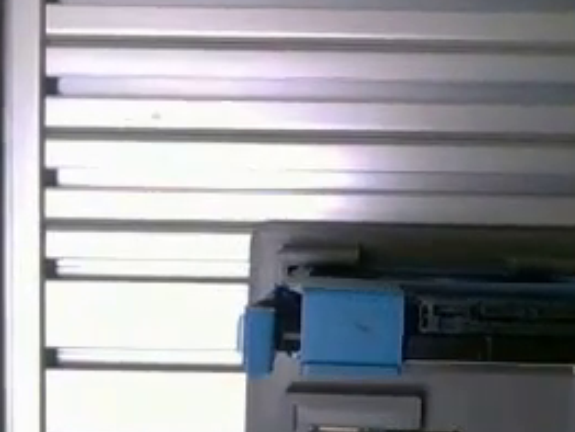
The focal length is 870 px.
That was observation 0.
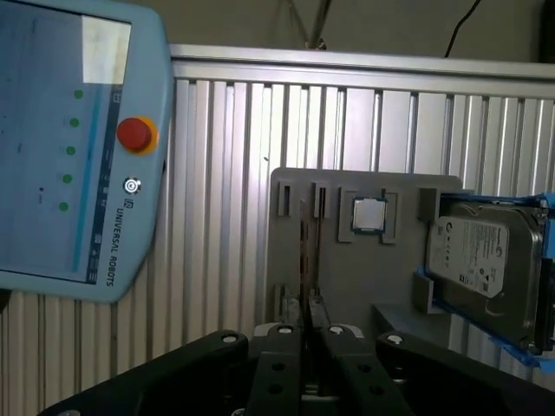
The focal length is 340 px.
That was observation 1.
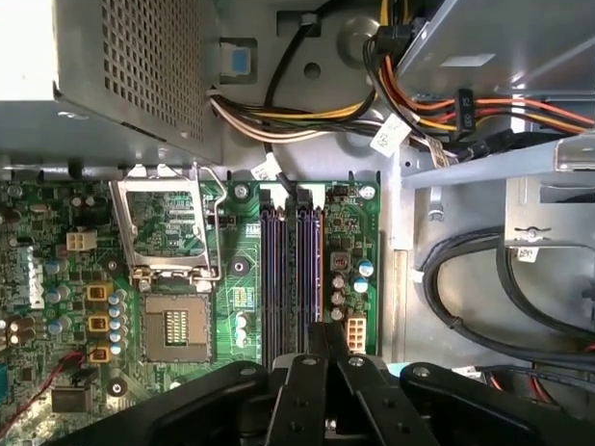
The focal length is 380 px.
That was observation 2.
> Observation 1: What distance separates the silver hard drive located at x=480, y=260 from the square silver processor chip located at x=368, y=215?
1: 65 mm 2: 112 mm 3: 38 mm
2
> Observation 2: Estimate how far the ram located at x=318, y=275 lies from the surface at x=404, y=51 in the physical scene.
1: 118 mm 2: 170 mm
1
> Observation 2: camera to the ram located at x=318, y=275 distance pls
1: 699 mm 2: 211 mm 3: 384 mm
2
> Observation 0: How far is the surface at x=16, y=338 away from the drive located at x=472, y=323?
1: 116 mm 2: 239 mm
2
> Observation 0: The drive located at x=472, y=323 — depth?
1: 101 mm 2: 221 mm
2
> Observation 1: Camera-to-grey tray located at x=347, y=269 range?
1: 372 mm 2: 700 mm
1
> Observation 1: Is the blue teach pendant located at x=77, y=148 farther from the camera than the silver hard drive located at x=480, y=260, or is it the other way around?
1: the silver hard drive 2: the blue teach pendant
2
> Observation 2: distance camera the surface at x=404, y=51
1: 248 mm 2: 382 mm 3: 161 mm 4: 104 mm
3
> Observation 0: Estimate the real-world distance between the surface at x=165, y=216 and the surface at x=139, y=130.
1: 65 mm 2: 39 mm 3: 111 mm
2
